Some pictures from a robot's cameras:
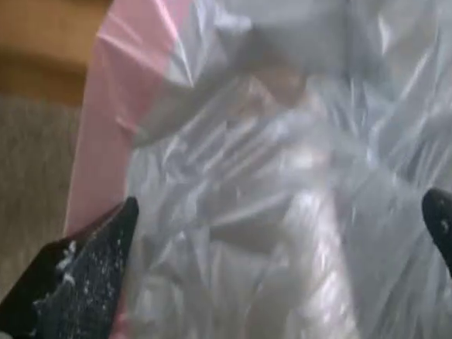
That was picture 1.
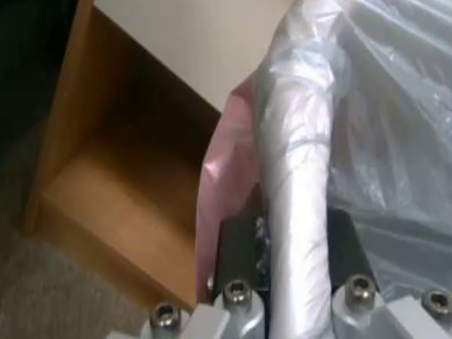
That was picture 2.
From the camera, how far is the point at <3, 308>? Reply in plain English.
The distance between the lens and the point at <3, 308> is 18.5 in.
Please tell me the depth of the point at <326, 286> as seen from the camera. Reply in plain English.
Seen from the camera, the point at <326, 286> lies at a depth of 4.0 in.
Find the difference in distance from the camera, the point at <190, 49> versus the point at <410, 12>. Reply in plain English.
The additional distance from the camera to the point at <190, 49>, beyond the point at <410, 12>, is 8.4 in.
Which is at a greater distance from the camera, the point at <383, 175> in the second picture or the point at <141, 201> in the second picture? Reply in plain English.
For the point at <383, 175> in the second picture versus the point at <141, 201> in the second picture, the deeper object is the point at <141, 201> in the second picture.
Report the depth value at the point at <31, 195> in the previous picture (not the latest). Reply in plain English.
The point at <31, 195> in the previous picture (not the latest) has a depth from the camera of 16.6 in.
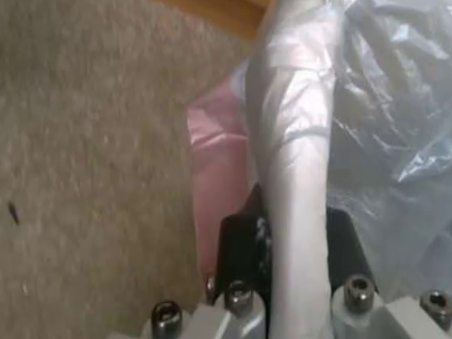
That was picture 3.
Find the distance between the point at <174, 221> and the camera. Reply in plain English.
The distance from the camera to the point at <174, 221> is 15.5 in.
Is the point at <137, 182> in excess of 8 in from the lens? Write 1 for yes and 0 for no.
1
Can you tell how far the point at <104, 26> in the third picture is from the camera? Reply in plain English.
Relative to the camera, the point at <104, 26> in the third picture sits at a depth of 17.1 in.
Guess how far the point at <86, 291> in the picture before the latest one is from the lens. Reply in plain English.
The point at <86, 291> in the picture before the latest one has a depth from the camera of 20.8 in.
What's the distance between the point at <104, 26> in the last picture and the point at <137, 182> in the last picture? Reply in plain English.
The distance of the point at <104, 26> in the last picture from the point at <137, 182> in the last picture is about 5.7 in.
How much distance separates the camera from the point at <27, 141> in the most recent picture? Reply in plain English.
From where the picture was taken, the point at <27, 141> in the most recent picture is about 14.7 in away.
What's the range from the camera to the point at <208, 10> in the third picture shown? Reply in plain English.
The scene depth at the point at <208, 10> in the third picture shown is 18.4 in.
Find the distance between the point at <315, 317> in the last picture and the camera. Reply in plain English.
The camera's distance to the point at <315, 317> in the last picture comes out to 3.7 in.
